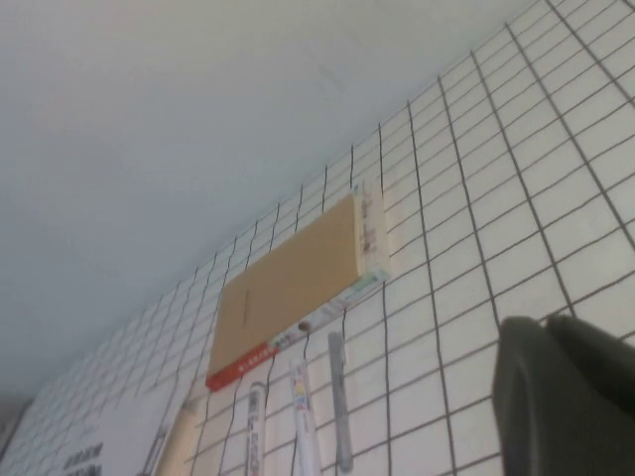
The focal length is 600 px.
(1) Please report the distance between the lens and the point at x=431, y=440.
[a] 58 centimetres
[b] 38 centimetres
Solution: b
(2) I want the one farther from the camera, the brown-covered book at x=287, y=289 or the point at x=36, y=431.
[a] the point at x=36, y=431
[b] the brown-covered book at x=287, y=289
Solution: a
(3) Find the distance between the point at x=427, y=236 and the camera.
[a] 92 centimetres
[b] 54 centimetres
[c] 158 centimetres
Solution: b
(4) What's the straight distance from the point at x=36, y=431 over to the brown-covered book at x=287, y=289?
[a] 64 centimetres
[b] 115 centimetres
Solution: a
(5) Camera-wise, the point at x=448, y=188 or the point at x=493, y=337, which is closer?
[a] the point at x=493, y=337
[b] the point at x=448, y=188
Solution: a
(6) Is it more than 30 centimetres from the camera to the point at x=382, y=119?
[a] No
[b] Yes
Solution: b
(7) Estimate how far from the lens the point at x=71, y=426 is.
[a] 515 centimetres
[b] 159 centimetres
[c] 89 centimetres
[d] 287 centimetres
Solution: c
